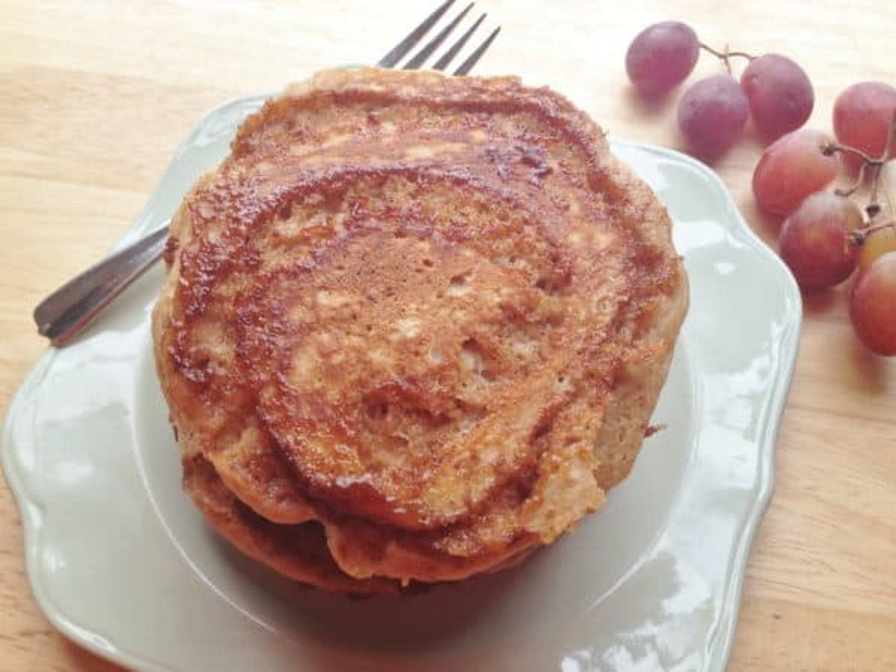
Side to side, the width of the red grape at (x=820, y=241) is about 2 centimeters.
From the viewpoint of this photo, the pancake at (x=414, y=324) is 35 centimeters away.
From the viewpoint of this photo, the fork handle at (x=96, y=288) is 40 centimeters away.
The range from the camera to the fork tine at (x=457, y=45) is 46 centimeters.
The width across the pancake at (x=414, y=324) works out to 13 centimeters.
